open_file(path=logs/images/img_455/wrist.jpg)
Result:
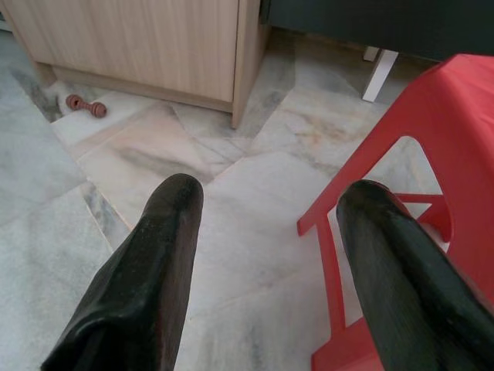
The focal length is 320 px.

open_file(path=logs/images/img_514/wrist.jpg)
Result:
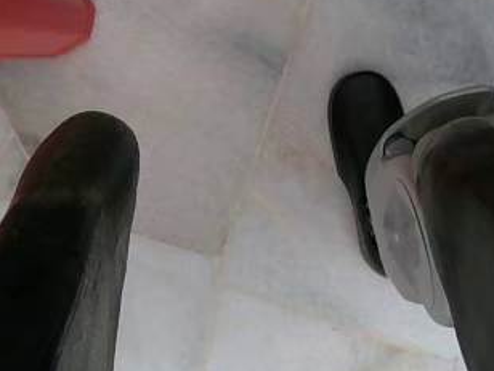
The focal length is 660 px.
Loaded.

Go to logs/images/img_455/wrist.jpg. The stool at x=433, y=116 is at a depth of 12.8 in.
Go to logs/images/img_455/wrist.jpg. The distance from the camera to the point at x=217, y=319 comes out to 23.2 in.
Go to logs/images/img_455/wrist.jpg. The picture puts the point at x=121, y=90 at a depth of 36.0 in.
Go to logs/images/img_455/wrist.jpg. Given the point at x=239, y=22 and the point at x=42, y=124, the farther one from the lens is the point at x=42, y=124.
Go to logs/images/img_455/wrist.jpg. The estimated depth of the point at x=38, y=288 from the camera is 23.4 in.
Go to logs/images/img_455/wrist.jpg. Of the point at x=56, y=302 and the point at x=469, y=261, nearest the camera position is the point at x=469, y=261.
